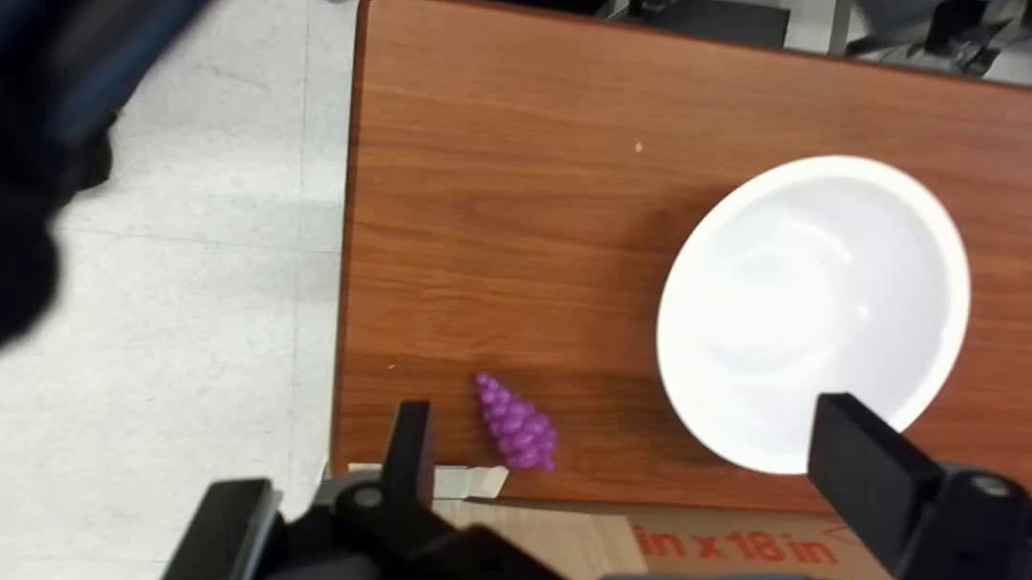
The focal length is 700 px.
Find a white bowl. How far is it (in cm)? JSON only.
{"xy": [814, 301], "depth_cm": 51.2}
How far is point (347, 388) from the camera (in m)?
0.495
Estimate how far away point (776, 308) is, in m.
0.512
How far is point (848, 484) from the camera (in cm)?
14.5
